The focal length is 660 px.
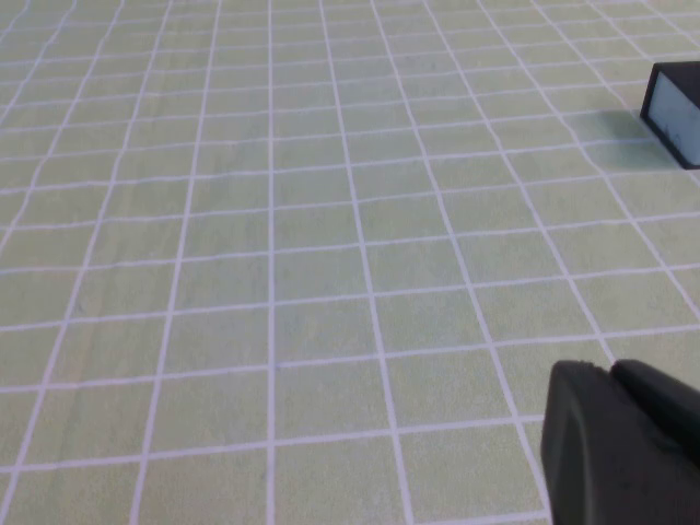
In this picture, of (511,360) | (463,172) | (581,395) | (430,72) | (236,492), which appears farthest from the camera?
(430,72)

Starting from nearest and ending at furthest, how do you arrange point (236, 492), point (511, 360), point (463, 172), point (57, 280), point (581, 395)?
point (581, 395)
point (236, 492)
point (511, 360)
point (57, 280)
point (463, 172)

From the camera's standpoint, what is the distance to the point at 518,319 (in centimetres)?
31.0

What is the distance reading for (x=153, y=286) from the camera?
33.8 centimetres

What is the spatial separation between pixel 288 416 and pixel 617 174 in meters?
0.25

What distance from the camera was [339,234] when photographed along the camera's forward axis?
14.30 inches

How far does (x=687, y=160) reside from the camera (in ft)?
1.29

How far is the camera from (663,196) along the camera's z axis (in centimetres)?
37.6

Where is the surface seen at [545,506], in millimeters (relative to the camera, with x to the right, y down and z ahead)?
(72, 86, 242)

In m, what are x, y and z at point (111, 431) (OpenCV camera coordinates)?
(-0.097, 0.067, 0.276)

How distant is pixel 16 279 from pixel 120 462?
5.45 inches

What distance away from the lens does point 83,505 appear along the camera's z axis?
0.25 metres

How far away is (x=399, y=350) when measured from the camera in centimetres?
30.1

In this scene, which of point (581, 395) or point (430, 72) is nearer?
point (581, 395)

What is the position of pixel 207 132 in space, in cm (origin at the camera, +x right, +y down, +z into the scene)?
(-9.5, -9.5, 45.5)

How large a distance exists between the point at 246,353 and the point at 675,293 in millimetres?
205

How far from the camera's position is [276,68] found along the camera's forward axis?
0.53 m

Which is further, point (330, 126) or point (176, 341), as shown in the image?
point (330, 126)

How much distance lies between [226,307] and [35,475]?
108 millimetres

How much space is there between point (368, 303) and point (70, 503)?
0.15m

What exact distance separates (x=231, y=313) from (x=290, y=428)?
73mm

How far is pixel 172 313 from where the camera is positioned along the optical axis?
32.3 centimetres
